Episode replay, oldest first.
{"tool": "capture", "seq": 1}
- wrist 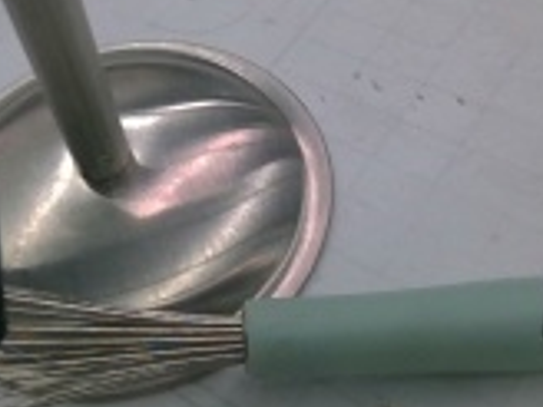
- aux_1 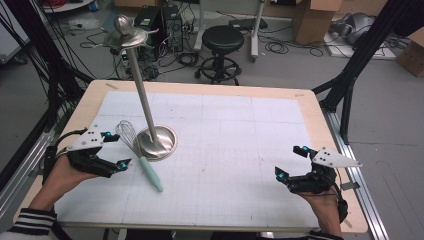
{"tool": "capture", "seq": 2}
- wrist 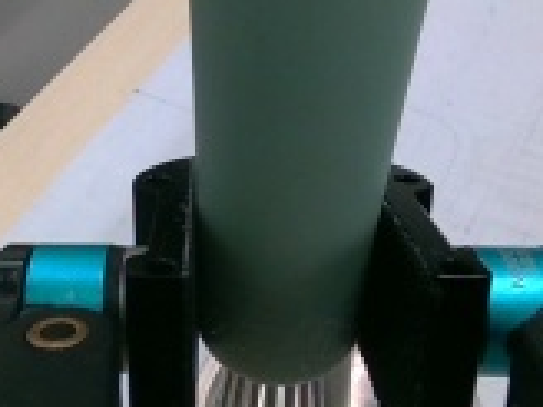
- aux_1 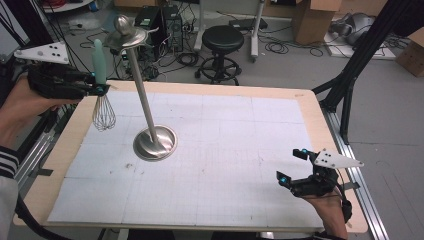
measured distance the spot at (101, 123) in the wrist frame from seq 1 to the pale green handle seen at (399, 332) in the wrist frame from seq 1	0.104 m
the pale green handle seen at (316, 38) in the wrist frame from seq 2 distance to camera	0.068 m
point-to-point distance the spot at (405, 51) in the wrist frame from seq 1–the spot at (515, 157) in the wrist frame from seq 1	0.061 m
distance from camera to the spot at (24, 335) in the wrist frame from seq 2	0.068 m
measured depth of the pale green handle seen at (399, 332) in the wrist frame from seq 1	0.194 m
